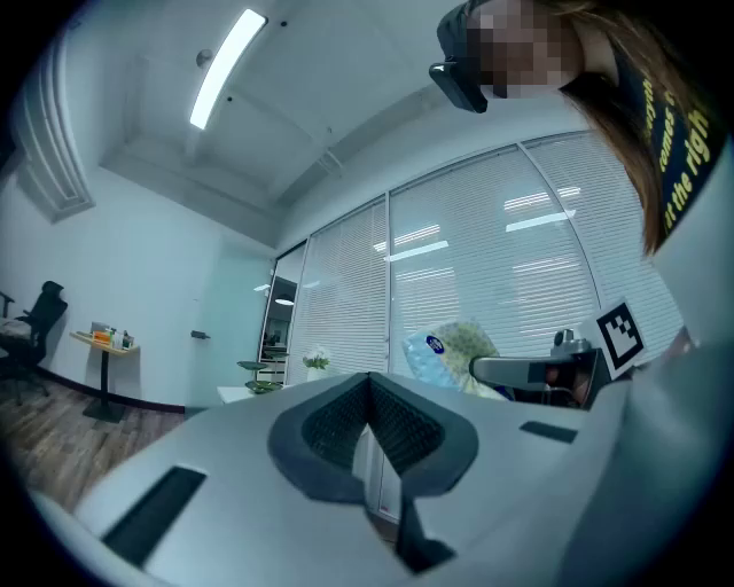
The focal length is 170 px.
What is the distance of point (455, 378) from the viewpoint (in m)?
0.151

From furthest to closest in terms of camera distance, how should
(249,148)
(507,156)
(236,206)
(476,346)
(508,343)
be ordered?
1. (236,206)
2. (249,148)
3. (507,156)
4. (508,343)
5. (476,346)

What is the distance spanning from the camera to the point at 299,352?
153.7cm

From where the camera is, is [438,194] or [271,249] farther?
[271,249]

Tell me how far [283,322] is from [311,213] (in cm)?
177.9

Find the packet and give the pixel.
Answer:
(453, 350)

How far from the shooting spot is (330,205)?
1992 millimetres

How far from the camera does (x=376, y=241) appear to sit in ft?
4.508

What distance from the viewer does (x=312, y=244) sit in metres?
2.023

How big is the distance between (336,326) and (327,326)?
11.1 centimetres

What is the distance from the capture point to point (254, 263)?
2313mm

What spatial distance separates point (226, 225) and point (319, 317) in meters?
2.122

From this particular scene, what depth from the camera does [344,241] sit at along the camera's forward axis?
5.397 feet

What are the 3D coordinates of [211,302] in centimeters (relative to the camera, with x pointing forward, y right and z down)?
(176.9, -199.7, 13.2)

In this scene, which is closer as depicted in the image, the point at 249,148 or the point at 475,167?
the point at 475,167

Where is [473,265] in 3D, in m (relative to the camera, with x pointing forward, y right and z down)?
(0.891, 0.598, -0.150)

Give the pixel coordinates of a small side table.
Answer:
(104,369)

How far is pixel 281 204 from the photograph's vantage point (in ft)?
9.464

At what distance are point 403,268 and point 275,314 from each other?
2.380m
